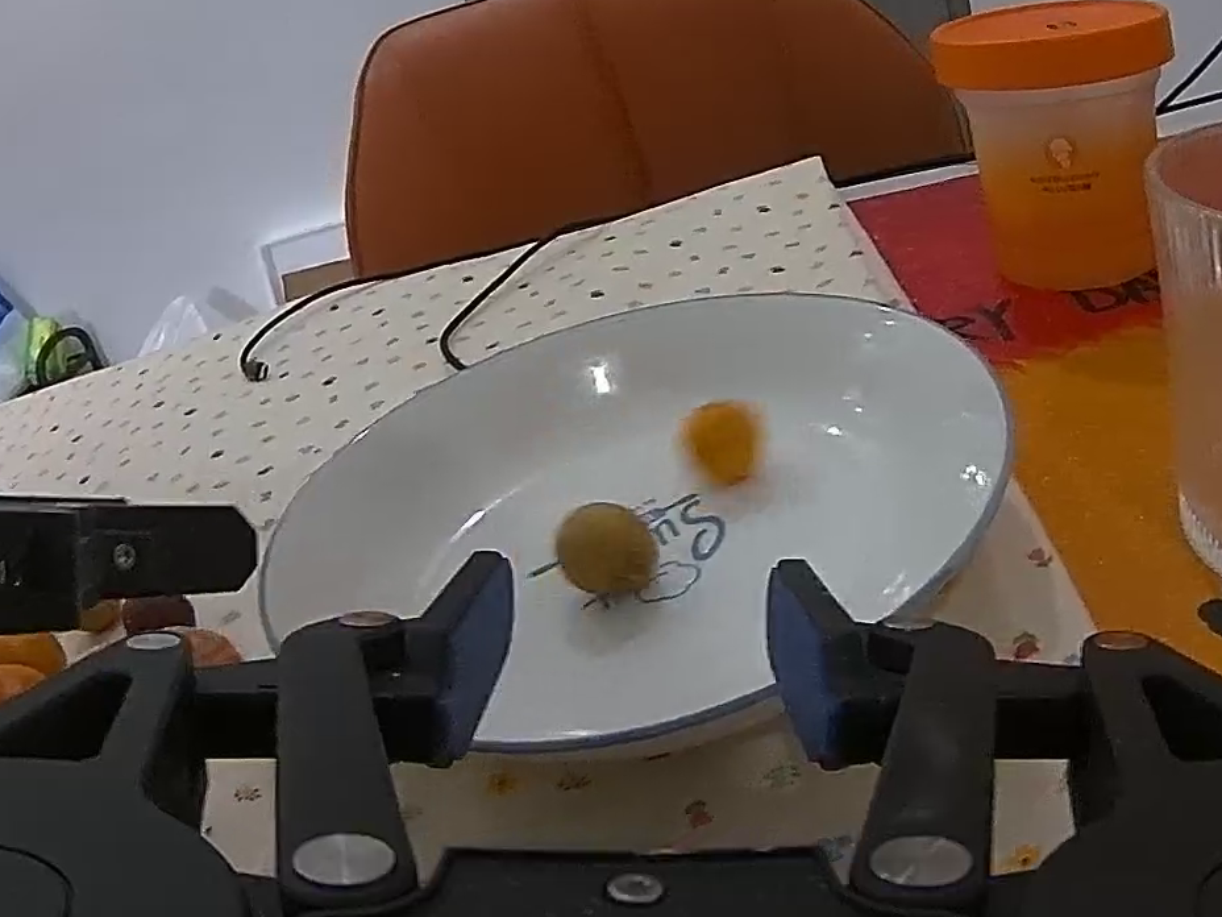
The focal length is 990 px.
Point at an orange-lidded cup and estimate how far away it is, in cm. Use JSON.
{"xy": [1056, 145], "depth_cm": 34.2}
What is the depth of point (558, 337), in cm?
34.4
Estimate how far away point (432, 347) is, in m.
0.47
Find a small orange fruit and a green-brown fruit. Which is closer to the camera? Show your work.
Small orange fruit: at (723, 442), depth ≈ 28.5 cm
Green-brown fruit: at (609, 547), depth ≈ 24.3 cm
Compare the depths: 24.3 < 28.5
Closer to the camera: green-brown fruit
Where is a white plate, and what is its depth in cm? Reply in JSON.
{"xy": [885, 382], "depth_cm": 28.2}
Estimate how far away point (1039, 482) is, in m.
0.27
